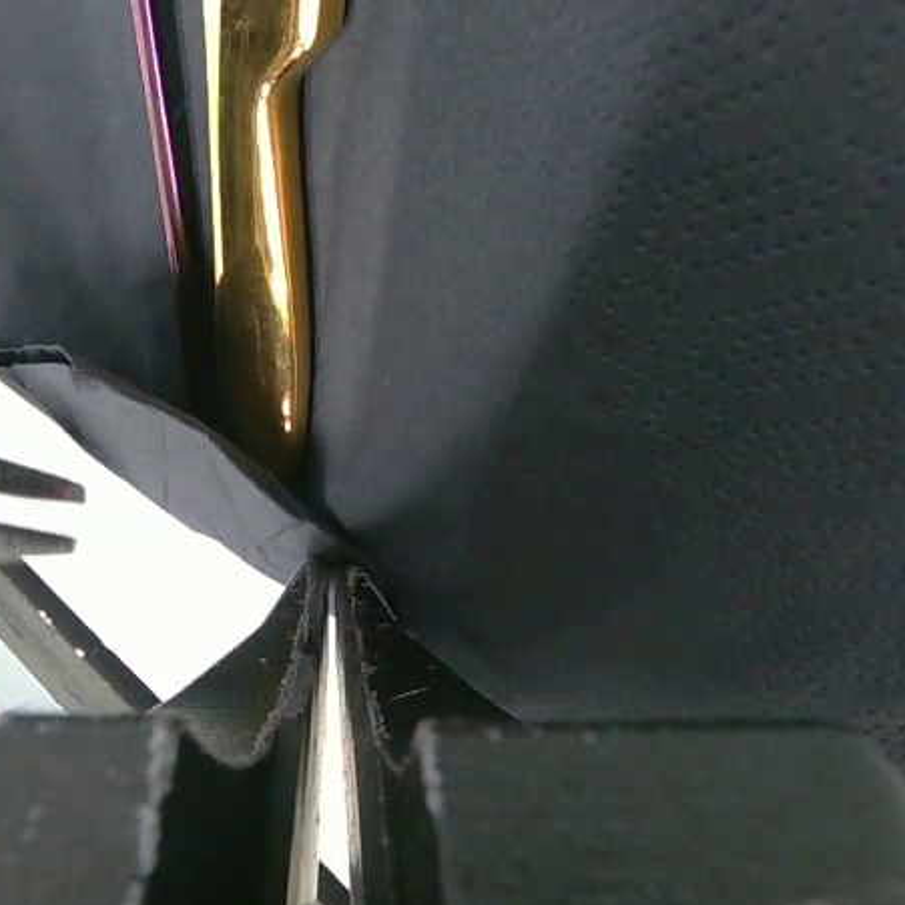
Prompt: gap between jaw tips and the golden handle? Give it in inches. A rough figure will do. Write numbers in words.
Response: Four inches

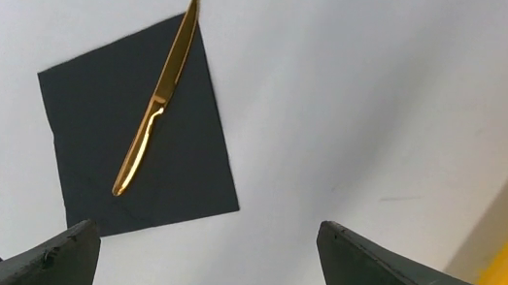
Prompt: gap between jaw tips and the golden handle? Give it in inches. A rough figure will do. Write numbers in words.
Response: Ten inches

